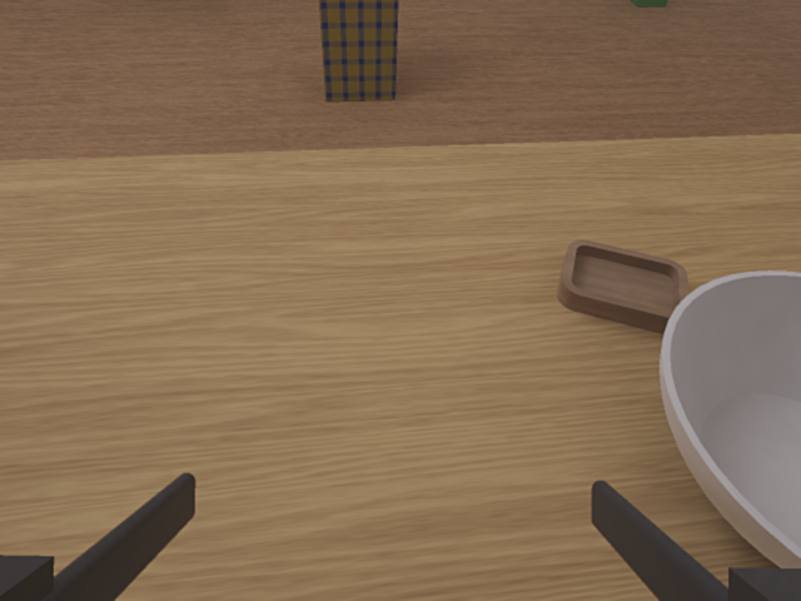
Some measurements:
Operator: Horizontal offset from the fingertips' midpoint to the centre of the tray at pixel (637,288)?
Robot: 22.1 centimeters
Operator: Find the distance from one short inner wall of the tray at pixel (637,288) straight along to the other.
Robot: 6.0 centimeters
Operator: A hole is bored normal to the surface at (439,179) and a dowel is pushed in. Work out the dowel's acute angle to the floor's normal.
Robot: 0°
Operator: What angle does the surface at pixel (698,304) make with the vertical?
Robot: 17°
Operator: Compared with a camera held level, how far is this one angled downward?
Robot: 46°
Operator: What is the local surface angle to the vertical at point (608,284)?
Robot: 90°
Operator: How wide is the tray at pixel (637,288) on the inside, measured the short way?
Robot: 4.2 centimeters
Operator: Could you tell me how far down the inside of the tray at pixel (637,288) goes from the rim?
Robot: 0.8 centimeters
